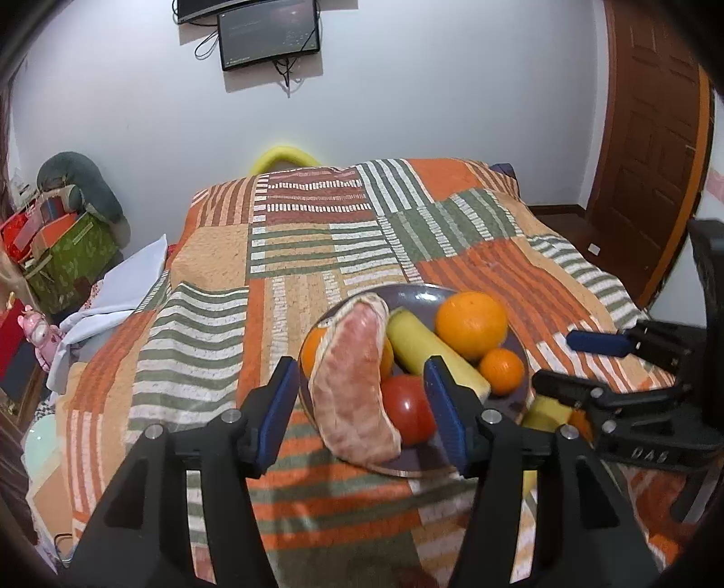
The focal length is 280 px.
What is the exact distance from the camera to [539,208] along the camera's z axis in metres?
1.577

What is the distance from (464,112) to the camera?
3.606 feet

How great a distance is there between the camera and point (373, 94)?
98.7cm

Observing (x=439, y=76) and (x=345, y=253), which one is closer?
(x=345, y=253)

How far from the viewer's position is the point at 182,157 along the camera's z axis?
3.103 ft

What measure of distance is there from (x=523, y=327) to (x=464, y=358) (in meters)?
0.093

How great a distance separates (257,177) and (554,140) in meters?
1.765

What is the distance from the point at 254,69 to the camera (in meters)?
0.795

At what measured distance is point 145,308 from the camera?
304 millimetres

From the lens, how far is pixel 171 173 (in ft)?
3.190

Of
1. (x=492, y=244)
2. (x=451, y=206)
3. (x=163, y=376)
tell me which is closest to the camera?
(x=163, y=376)

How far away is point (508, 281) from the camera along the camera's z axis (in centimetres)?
30.7

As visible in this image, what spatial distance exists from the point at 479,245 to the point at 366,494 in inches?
13.16

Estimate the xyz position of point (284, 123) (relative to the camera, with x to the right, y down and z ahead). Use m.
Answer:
(-0.333, -0.716, 0.997)

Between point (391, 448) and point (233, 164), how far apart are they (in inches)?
49.88

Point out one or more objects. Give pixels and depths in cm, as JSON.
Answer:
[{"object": "leaning pink pomelo wedge", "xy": [357, 384], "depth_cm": 14.8}]

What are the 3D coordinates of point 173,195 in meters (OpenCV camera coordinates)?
(-0.903, -0.457, 1.040)

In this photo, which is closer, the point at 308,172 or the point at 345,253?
the point at 345,253
